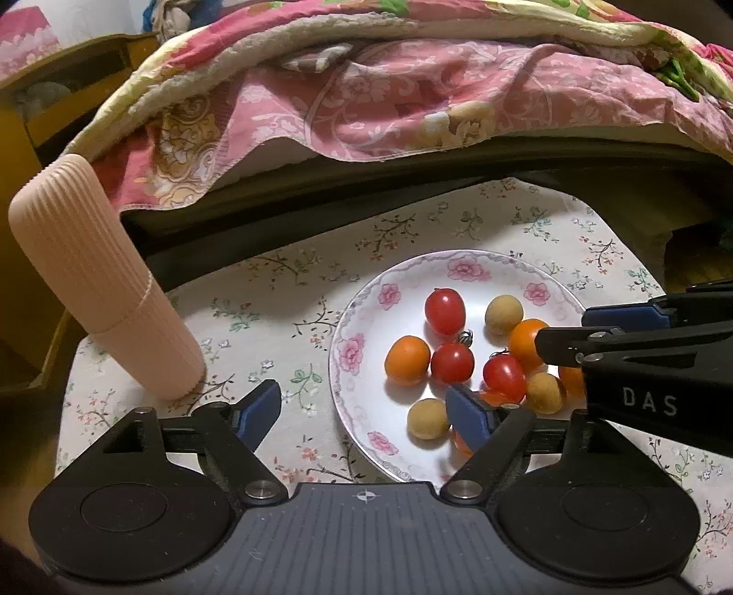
Which is further into the scene, the tan fruit seen at <428, 419> or the spot at <377, 244>? Reply in plain English. Write NOT_FOUND for anything that's not in the picture. The spot at <377, 244> lies farther out.
How far is the spot at <263, 64> from the pink quilt seen at <412, 91>? Round it. Reply in plain English. Write NOT_FOUND for anything that's not in the picture. 13 centimetres or so.
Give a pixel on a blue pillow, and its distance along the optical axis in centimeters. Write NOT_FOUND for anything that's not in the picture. NOT_FOUND
Give a pixel on the tall ribbed pink container, and its distance along the optical axis in centimeters. Write NOT_FOUND for anything that's not in the picture. <105, 283>, 15 centimetres
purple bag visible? No.
